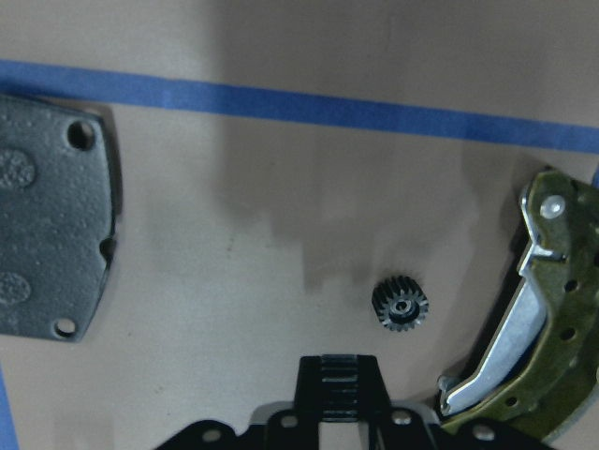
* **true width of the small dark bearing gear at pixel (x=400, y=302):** 0.8 inches.
